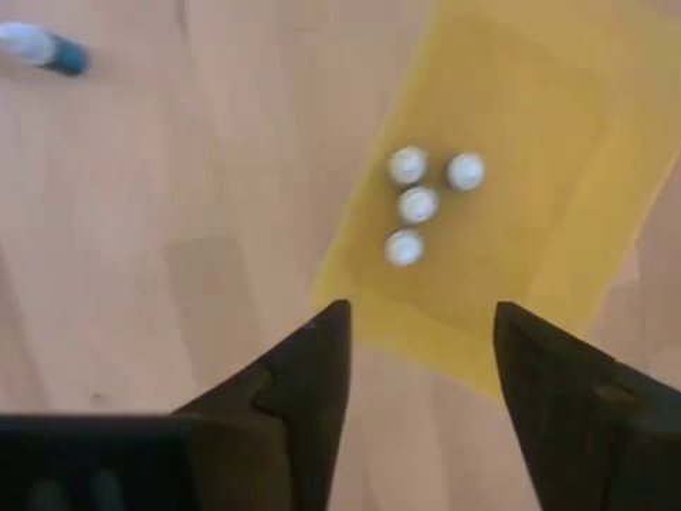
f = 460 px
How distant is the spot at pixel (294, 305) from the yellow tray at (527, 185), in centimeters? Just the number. 15.3
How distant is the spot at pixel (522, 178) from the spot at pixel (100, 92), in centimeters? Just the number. 24.3
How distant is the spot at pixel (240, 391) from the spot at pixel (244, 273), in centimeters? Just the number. 21.4
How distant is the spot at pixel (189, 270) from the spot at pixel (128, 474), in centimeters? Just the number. 25.1
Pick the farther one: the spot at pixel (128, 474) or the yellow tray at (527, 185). yellow tray at (527, 185)
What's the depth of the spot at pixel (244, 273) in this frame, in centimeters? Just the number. 27.6
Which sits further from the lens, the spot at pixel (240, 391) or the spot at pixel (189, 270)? spot at pixel (189, 270)
